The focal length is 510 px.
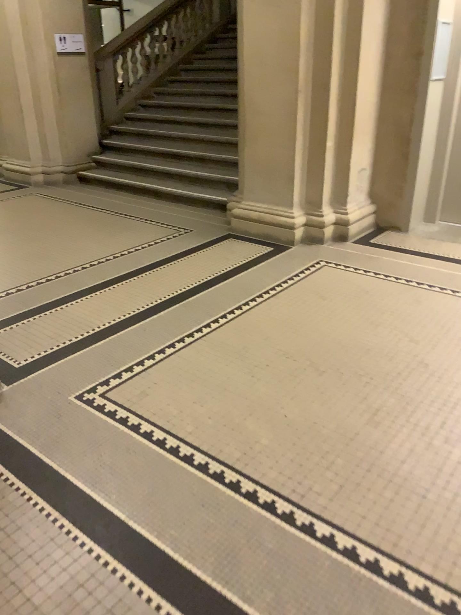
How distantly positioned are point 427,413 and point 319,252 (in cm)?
218

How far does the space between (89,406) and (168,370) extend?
0.46m

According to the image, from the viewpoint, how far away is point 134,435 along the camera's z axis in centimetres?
223

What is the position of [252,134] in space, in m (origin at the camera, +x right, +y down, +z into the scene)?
(0.20, -1.46, 4.50)

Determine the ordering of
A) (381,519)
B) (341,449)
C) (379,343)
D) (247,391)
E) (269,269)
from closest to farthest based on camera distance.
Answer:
1. (381,519)
2. (341,449)
3. (247,391)
4. (379,343)
5. (269,269)

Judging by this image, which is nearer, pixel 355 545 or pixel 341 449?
pixel 355 545

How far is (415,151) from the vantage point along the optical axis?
4.55 metres

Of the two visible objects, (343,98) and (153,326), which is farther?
(343,98)

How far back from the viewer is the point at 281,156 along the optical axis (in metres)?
4.37

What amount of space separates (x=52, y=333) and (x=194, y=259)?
1472 millimetres

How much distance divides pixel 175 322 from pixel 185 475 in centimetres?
131

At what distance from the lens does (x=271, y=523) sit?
177cm

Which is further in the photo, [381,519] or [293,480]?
[293,480]

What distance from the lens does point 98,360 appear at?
2783mm

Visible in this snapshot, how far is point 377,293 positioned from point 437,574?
7.18ft

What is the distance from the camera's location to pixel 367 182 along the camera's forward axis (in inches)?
180

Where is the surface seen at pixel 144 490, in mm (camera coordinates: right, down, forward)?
(-322, 714, 1929)

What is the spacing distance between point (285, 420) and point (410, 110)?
10.9ft

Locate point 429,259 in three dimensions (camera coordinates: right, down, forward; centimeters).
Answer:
(163, -34, 416)

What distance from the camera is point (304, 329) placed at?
3066mm

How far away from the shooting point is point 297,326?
10.2ft

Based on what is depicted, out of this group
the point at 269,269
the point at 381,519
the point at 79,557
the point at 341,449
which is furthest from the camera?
the point at 269,269

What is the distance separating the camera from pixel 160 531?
1751 mm
